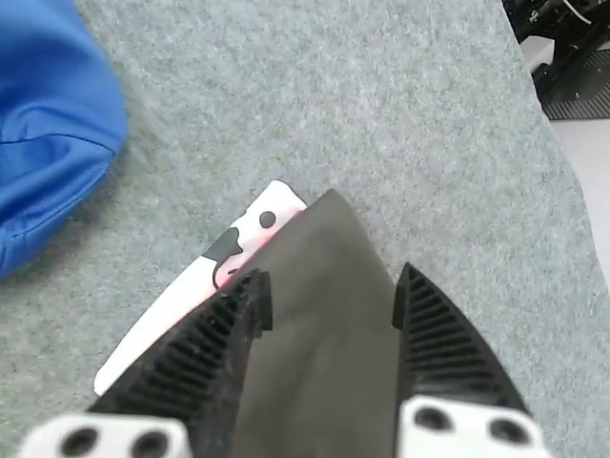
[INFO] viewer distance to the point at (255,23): 23.3 centimeters
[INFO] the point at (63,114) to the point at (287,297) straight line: 13.3 centimeters
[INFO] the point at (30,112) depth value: 19.4 centimeters
